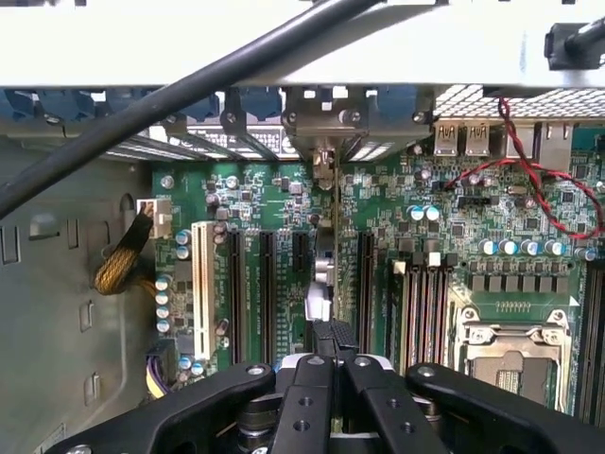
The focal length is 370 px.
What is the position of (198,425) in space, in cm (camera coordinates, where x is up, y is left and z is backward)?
(-4.6, 2.5, -8.8)

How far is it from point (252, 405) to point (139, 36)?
92 millimetres

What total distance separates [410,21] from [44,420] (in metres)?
0.197

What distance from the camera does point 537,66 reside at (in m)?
0.079

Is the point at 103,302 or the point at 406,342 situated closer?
the point at 103,302

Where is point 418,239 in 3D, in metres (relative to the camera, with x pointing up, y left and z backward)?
(-0.005, -0.073, -0.232)

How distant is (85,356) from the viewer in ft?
0.599

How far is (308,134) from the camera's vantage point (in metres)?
0.123

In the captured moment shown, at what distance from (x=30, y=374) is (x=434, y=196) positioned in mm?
221

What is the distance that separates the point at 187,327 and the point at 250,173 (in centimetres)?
10.8

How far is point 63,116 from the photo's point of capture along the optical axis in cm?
11.5

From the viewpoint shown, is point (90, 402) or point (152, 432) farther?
point (90, 402)

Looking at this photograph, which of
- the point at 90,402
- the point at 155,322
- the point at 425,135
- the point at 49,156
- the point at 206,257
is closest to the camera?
the point at 49,156

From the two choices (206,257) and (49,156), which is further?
(206,257)

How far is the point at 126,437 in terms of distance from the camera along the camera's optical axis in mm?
75

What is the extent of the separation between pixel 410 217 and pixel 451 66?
15.9 cm

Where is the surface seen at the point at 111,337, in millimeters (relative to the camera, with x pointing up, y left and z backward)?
(-59, 106, -205)

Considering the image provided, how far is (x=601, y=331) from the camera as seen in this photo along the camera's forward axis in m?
0.231

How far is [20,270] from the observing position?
0.464 feet

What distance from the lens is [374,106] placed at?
11.9 centimetres

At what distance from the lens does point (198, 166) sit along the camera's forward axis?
0.232 metres

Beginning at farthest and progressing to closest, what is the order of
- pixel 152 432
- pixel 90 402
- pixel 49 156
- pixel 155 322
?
pixel 155 322, pixel 90 402, pixel 49 156, pixel 152 432
